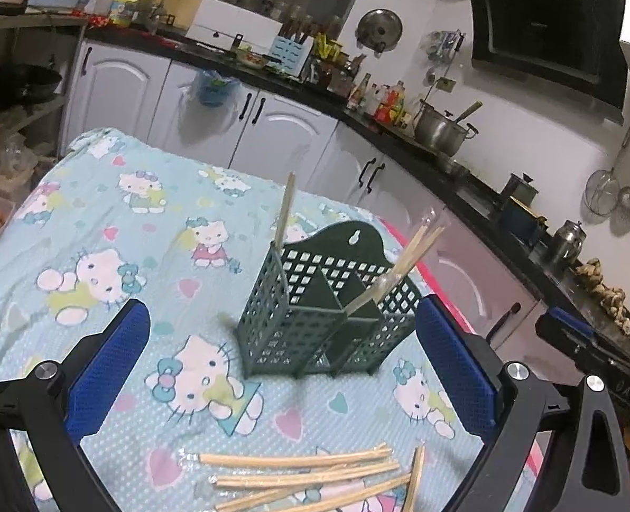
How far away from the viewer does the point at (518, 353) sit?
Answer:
The point at (518, 353) sits about 59.3 cm away.
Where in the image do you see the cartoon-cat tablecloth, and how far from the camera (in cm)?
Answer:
(110, 217), 38.7 cm
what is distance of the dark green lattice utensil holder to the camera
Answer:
28.9 cm, roughly.
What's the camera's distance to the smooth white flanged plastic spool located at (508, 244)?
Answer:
I don't see the smooth white flanged plastic spool anywhere in the frame.
